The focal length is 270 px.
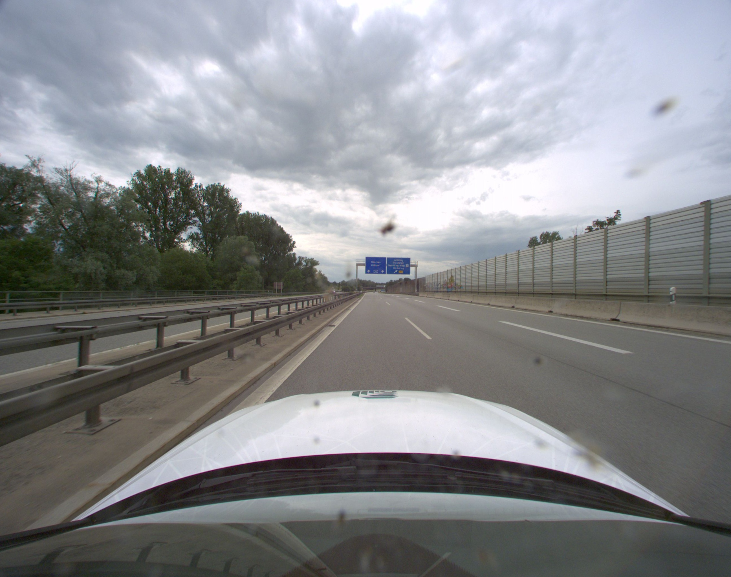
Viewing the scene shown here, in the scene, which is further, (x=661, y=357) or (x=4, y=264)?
(x=4, y=264)

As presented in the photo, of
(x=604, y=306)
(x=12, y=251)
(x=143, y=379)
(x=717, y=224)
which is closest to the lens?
(x=143, y=379)

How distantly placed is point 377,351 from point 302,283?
72.7 meters

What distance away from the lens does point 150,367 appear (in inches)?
119

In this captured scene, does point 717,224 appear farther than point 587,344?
Yes

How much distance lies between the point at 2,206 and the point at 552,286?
2666 inches

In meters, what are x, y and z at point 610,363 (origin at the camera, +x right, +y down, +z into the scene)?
(4.74, 1.51, 5.41)

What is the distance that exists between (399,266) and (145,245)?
1969 inches

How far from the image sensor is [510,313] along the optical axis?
1625cm

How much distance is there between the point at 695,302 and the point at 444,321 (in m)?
8.71

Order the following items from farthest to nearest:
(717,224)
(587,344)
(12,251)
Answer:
(12,251) → (717,224) → (587,344)

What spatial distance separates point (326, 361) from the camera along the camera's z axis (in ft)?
19.2

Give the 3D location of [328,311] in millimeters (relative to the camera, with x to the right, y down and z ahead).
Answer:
(-2646, 1535, 17369)

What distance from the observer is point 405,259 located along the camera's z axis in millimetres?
68697

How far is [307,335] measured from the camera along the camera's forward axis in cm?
867

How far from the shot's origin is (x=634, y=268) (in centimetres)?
1202

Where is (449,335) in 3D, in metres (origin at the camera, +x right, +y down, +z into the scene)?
(2.50, 1.55, 8.71)

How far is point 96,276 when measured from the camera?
3441cm

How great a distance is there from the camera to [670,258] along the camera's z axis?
34.7 ft

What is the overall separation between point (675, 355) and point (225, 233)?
8876 cm

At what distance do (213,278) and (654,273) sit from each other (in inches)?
2870

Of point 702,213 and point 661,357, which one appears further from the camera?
point 702,213

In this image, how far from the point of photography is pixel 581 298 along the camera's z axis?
15057 millimetres
